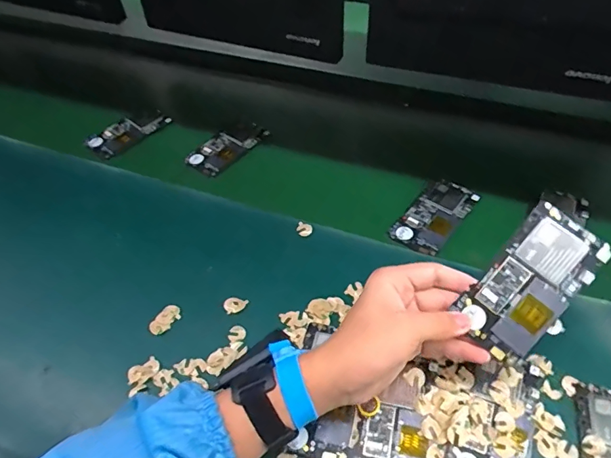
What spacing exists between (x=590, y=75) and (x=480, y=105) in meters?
0.230

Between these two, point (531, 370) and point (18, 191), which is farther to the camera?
point (18, 191)

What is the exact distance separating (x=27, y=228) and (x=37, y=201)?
2.84 inches

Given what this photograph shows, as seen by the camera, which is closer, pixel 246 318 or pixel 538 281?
pixel 538 281

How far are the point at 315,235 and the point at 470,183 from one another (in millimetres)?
486

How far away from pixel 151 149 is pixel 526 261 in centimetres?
57.4

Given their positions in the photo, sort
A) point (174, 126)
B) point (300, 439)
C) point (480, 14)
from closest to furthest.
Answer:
1. point (300, 439)
2. point (480, 14)
3. point (174, 126)

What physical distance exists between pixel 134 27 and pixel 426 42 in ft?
1.870

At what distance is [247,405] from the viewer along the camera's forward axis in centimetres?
36.1

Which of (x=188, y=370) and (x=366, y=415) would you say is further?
(x=188, y=370)

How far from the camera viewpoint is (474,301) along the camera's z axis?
0.384m

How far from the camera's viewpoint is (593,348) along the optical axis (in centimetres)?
44.6

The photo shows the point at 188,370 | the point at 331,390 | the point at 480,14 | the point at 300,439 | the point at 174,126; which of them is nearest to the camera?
the point at 331,390

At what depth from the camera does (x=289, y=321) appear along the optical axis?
489 mm

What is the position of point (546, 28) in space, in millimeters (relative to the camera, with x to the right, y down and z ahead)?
(318, -265, 595)

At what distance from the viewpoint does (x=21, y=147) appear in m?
0.667

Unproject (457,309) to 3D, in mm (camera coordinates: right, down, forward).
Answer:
(129, 68, 386)

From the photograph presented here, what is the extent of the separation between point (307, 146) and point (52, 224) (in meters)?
0.462

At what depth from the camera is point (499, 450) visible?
0.387m

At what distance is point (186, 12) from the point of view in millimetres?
730

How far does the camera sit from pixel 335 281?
0.517 metres

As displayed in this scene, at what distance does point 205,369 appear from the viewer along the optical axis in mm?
466

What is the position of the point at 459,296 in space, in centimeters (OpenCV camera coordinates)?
(13.2, 5.8, 38.9)
